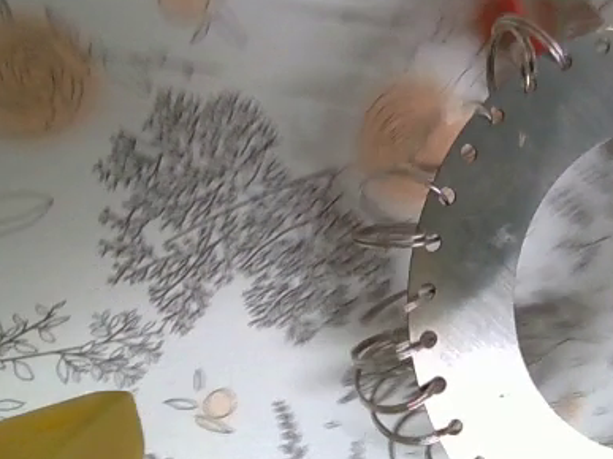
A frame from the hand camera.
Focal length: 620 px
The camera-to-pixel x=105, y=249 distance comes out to 14.9 centimeters.
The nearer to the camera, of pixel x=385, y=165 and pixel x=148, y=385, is pixel x=148, y=385.
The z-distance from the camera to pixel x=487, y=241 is 14.5 centimeters.
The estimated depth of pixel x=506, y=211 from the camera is 14.5 centimeters.
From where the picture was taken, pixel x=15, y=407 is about 14.3 centimeters away.
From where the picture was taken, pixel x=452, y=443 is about 14.9 centimeters away.
